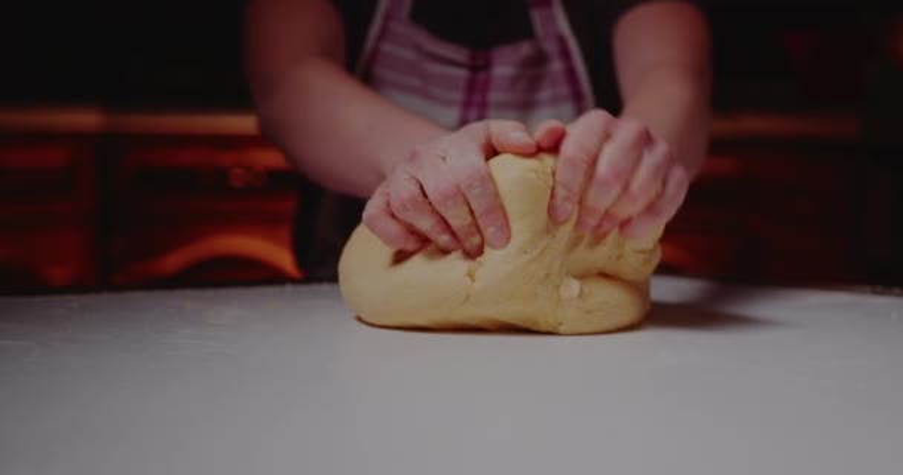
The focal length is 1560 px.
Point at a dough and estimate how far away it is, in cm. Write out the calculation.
Position in the image: (508, 273)
Edges: (339, 279), (657, 261)
Apparent span = √((657 - 339)² + (279 - 261)²) = 319 px
True span ≈ 26.0 cm
Depth = focal length · true span / apparent span = 1560 · 26.0 / 319 = 127.1 cm
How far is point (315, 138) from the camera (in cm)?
170.7
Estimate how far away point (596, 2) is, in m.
1.819
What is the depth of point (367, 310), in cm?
129.9
